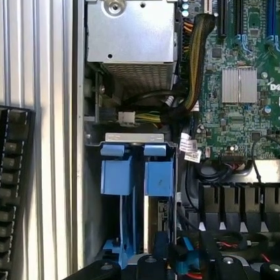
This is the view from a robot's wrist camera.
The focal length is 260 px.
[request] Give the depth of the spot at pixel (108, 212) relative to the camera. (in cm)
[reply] 24.1 centimeters.
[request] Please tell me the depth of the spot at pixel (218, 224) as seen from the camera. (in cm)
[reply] 24.8 centimeters.
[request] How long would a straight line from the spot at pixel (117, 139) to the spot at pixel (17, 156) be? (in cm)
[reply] 19.4 centimeters.
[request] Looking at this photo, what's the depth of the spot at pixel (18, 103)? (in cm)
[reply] 36.6 centimeters.
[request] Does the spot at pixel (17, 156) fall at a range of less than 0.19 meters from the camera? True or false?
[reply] False.
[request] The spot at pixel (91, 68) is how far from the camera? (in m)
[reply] 0.203 meters.
